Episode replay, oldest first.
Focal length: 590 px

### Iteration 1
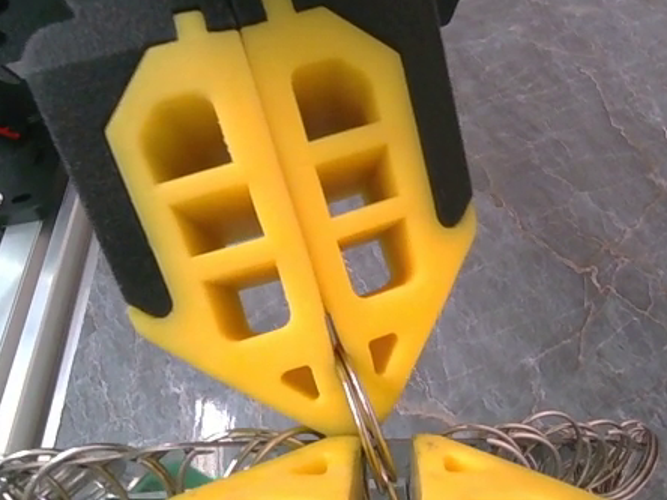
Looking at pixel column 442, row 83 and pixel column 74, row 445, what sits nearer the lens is pixel column 442, row 83.
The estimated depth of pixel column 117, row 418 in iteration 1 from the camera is 0.26 m.
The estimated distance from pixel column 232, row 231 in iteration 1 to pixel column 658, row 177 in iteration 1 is 0.26 m.

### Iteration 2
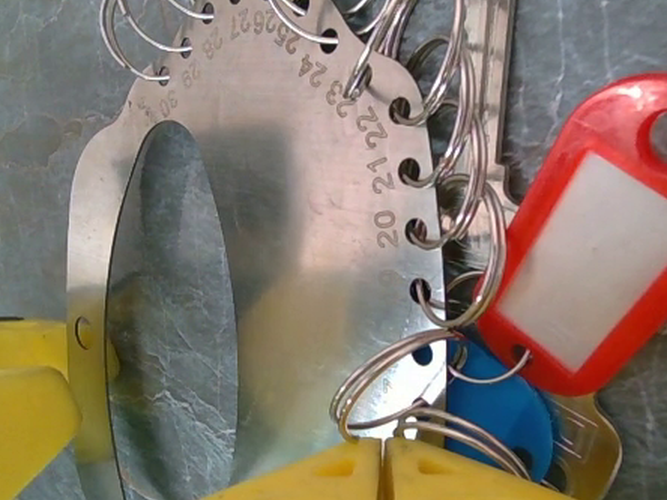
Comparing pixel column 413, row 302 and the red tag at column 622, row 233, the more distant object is pixel column 413, row 302.
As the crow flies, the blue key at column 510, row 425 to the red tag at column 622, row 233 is 0.04 m.
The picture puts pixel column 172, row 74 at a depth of 0.13 m.

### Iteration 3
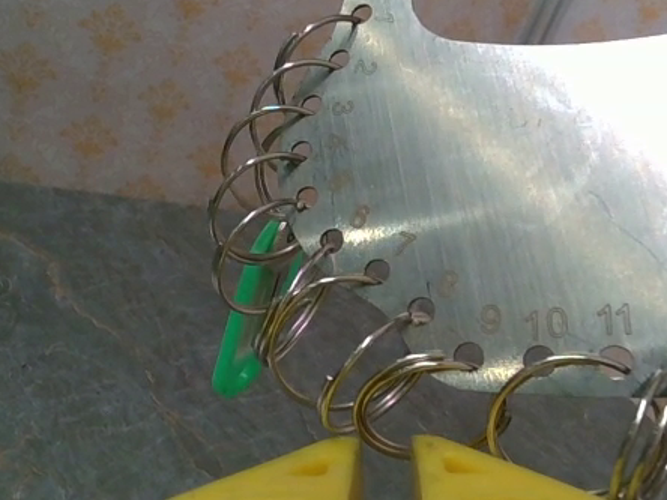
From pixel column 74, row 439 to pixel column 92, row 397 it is 0.04 m.
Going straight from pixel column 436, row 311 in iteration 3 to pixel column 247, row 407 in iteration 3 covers 0.38 m.
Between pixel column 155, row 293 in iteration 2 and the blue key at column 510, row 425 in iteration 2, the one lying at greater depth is pixel column 155, row 293 in iteration 2.
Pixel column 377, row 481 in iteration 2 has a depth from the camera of 0.08 m.
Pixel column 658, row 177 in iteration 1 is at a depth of 0.28 m.
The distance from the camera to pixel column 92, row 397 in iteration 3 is 0.41 m.
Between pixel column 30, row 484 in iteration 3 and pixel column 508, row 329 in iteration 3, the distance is 0.35 m.
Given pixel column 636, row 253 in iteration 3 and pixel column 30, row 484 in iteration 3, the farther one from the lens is pixel column 30, row 484 in iteration 3.
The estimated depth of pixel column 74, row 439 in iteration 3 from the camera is 0.38 m.
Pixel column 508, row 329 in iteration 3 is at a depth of 0.08 m.
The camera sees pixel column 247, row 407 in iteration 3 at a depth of 0.45 m.
